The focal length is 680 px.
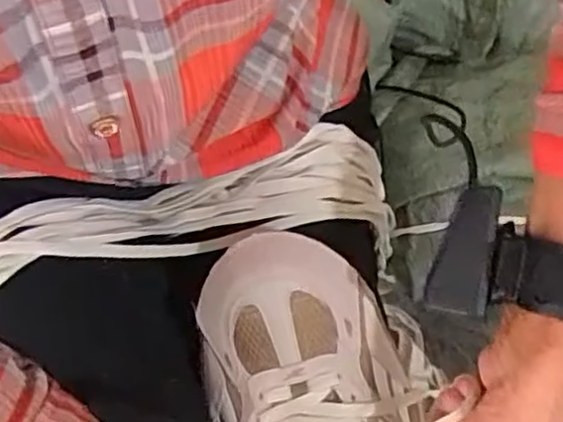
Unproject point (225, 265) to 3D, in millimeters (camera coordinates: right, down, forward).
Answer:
(-34, 33, 414)

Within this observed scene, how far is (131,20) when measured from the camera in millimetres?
260

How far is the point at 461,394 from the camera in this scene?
0.38 metres

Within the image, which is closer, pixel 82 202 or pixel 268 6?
pixel 268 6

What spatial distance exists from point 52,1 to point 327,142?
0.26 meters

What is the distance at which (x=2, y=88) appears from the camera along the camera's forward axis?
0.824 feet

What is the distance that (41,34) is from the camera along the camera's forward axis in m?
0.25

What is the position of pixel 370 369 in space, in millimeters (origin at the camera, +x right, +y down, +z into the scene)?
(55, 99, 427)

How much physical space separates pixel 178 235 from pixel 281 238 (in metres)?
0.08

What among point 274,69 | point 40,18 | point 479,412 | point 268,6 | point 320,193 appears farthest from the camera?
point 320,193

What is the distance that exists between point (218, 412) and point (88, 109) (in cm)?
23.5

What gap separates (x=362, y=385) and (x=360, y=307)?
0.05 metres

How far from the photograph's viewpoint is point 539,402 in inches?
12.98

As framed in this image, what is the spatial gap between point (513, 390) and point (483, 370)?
30 mm

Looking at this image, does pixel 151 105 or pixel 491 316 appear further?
pixel 491 316

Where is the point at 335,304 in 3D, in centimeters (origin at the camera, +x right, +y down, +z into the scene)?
(3.2, 5.6, 41.2)

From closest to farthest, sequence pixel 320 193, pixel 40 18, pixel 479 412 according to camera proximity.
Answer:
pixel 40 18, pixel 479 412, pixel 320 193

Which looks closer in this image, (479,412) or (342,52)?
(479,412)

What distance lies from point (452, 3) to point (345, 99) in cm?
37.9

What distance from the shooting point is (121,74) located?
283 mm

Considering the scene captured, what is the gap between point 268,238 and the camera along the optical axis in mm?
408

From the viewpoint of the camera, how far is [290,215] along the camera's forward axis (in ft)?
1.48

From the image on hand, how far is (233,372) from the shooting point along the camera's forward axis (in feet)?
1.38
